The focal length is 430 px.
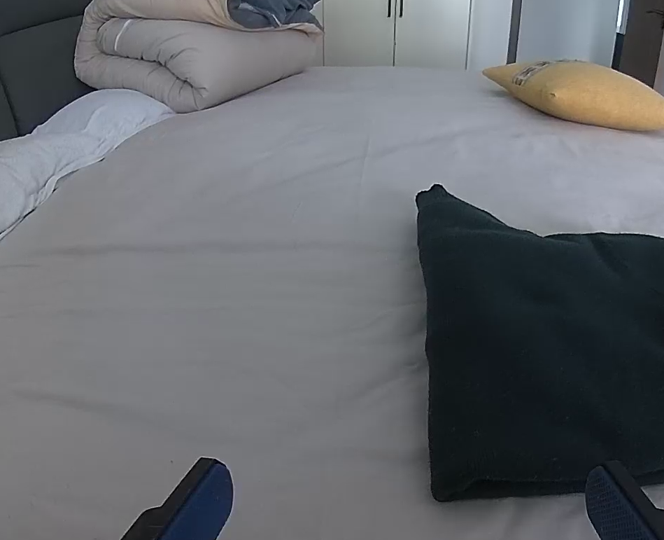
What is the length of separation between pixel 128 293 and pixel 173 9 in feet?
3.041

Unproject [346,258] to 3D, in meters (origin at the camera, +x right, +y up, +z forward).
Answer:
(0.014, 0.011, 0.419)

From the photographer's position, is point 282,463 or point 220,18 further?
point 220,18

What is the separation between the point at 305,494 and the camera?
0.729ft

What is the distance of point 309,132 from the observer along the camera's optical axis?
795mm

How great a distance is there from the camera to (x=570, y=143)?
0.758 m

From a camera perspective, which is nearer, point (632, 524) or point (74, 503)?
point (632, 524)

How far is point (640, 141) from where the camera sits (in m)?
0.817

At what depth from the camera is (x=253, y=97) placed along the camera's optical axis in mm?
1160

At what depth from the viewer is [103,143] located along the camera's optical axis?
895 millimetres

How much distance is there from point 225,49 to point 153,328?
3.075ft

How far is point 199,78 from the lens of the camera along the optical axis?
1.013 m

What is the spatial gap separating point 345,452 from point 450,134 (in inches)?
26.11

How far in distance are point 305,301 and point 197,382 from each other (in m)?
0.116

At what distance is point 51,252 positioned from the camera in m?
0.514

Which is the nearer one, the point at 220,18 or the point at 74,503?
the point at 74,503

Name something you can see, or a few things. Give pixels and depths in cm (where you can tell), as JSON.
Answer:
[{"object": "grey bed sheet", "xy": [211, 309], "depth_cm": 37.2}, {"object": "dark green garment", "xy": [582, 344]}, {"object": "yellow pillow", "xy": [589, 95], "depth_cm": 78.8}]

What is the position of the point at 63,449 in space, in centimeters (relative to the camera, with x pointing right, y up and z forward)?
(-20.5, -11.7, 25.6)
